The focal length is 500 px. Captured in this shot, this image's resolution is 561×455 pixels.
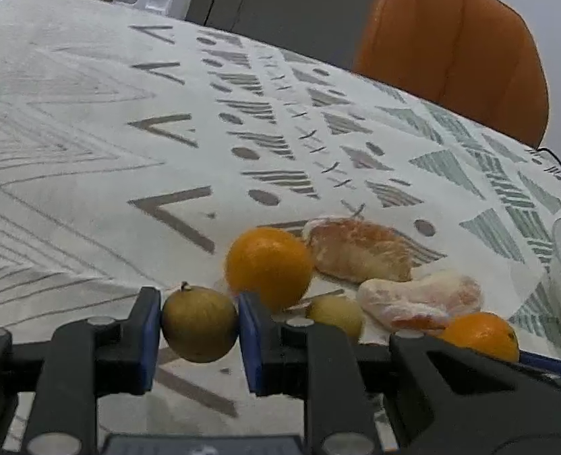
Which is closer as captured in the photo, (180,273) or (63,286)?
(63,286)

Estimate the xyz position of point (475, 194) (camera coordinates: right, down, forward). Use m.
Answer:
(0.172, -0.026, 0.417)

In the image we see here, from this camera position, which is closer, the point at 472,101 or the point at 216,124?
the point at 216,124

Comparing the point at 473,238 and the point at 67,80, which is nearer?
the point at 67,80

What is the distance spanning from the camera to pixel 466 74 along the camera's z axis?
0.857m

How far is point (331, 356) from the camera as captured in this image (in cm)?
9.3

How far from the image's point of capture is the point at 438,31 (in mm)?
786

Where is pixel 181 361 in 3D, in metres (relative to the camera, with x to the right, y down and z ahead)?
(-0.037, 0.052, 0.186)

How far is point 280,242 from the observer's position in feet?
0.704

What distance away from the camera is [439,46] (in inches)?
31.61

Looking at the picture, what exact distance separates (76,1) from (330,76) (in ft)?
0.868

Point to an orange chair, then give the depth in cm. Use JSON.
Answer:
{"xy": [456, 48], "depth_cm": 83.3}

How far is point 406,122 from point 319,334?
15.79 inches

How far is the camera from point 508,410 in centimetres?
6.9

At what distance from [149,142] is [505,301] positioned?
0.819ft

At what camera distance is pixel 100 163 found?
245 millimetres

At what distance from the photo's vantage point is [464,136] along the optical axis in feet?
1.734

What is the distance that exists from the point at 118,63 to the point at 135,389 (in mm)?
305

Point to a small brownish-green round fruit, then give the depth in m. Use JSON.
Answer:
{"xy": [199, 323], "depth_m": 0.130}
